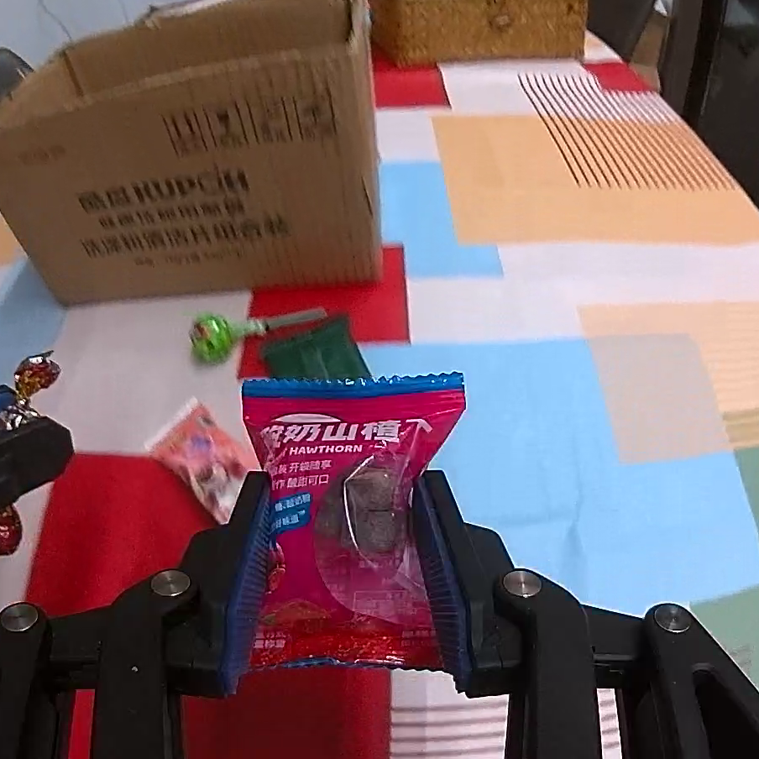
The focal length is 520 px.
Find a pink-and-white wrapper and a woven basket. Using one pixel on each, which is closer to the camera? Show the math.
Pink-and-white wrapper: pixel (203, 462), depth ≈ 23.4 cm
Woven basket: pixel (476, 13), depth ≈ 48.1 cm
Compare the depths: 23.4 < 48.1
Answer: pink-and-white wrapper
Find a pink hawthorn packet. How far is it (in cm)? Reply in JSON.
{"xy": [356, 508], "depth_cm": 10.9}
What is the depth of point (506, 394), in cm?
25.6
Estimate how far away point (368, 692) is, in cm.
17.4
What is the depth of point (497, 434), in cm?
24.3
